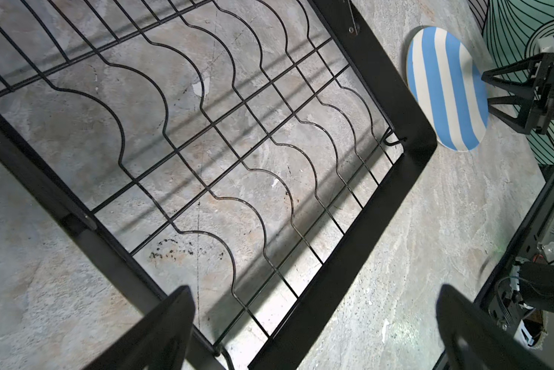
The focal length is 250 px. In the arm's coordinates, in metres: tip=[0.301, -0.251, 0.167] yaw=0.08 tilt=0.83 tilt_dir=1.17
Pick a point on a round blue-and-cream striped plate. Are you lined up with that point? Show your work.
Round blue-and-cream striped plate: pixel (446, 85)
Where the gripper would land, going straight down: (239, 249)
Error right in the picture ≈ 0.327 m
Error up in the picture ≈ 0.226 m
Picture right, in the arm's axes = (cos(yaw), sin(yaw)) = (cos(0.08), sin(0.08)) = (0.997, 0.080)
Picture up, in the arm's axes = (-sin(yaw), cos(yaw)) = (-0.080, 0.997)
Move = error right × picture right + error up × picture up = 0.327 × (0.997, 0.080) + 0.226 × (-0.080, 0.997) = (0.308, 0.251) m
New position = tip + move = (0.301, -0.251) + (0.308, 0.251) = (0.609, 0.000) m
Distance to move = √(0.308² + 0.251²) = 0.397 m
Lined up (within 0.02 m)? 0.397 ≥ 0.02, so no
